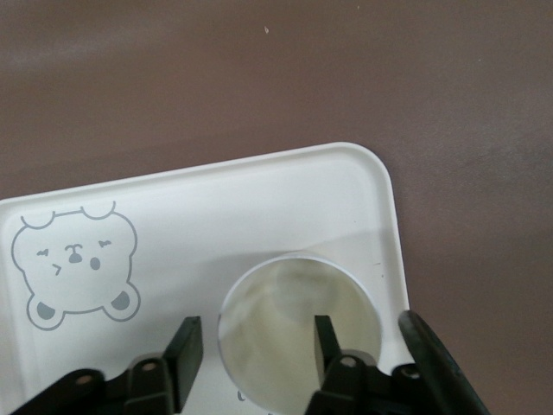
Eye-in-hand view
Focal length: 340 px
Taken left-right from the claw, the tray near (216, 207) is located 0.033 metres left.
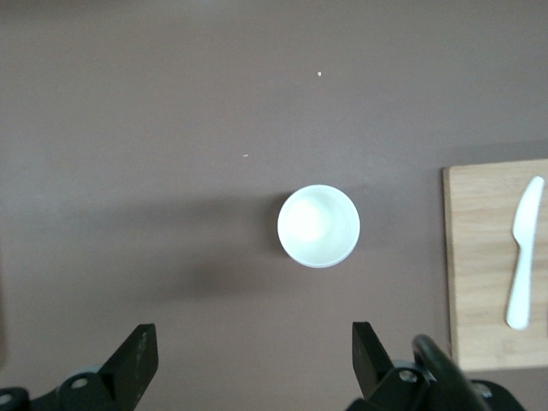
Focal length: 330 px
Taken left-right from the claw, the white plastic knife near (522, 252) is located 0.290 metres right.
